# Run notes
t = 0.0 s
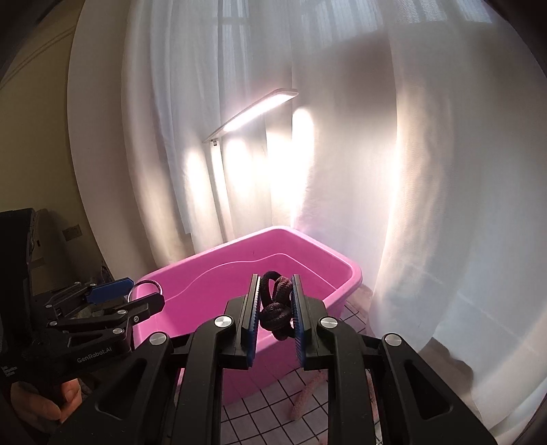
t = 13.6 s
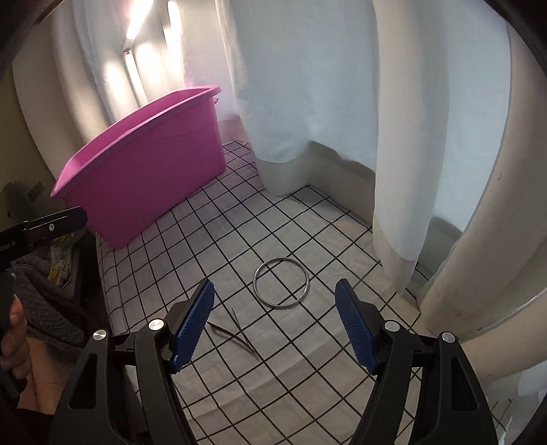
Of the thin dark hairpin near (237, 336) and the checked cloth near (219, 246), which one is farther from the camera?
Looks like the checked cloth.
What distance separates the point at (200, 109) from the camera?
I'd estimate 30.3 centimetres.
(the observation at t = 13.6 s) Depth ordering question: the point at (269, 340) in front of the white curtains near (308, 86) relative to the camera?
Yes
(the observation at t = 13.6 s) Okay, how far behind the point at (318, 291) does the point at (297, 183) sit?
I'd say 11.6 centimetres.
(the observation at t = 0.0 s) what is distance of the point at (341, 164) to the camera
I'd estimate 34.5 centimetres.
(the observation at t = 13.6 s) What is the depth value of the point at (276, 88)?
It's roughly 24.5 centimetres from the lens.
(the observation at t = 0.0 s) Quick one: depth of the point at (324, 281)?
It's about 39.8 centimetres away.
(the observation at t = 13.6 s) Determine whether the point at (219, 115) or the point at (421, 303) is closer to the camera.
Looks like the point at (421, 303).
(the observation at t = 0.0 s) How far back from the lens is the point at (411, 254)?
I'd say 21.7 centimetres.
